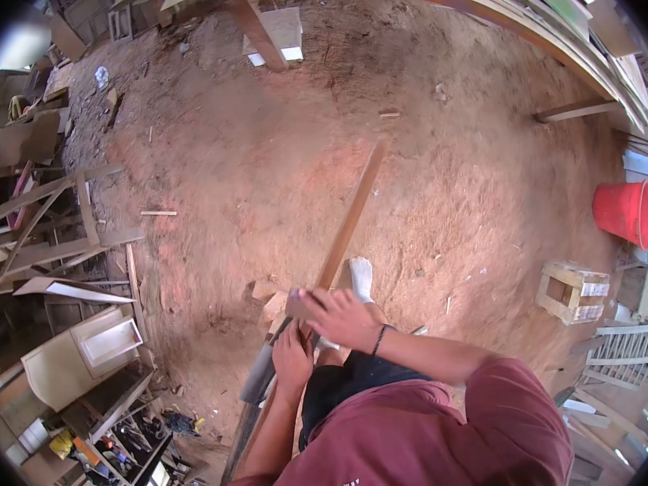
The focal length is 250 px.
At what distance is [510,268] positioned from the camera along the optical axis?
1215 millimetres

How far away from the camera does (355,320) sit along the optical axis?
1.511 ft

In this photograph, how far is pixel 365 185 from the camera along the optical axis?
472 mm

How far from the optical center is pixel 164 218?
130.5cm

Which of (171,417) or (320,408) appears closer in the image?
(320,408)

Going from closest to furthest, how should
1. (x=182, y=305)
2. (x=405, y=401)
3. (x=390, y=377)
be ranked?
(x=405, y=401)
(x=390, y=377)
(x=182, y=305)

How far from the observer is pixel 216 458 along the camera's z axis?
1.589 m

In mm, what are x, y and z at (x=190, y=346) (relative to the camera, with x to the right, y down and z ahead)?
(-936, 716, 1445)

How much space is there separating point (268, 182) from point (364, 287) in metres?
0.734

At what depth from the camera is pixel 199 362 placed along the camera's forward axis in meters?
1.462

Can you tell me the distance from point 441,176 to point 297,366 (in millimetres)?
1155

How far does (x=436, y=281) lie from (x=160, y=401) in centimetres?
241.0

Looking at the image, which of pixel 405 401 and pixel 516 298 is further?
pixel 516 298

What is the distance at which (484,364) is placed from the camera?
12.83 inches

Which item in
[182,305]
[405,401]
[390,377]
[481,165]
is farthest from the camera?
[182,305]

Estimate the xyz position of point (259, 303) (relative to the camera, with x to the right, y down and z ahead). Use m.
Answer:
(-0.365, 0.341, 1.359)

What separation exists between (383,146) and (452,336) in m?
1.352

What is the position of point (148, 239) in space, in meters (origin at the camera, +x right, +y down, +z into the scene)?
(-1.143, -0.032, 1.335)

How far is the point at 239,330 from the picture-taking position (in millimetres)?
1403

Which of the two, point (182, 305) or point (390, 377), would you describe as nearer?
point (390, 377)

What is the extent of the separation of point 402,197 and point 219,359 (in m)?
1.518

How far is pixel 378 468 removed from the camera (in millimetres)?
187

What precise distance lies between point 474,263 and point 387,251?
1.752 feet
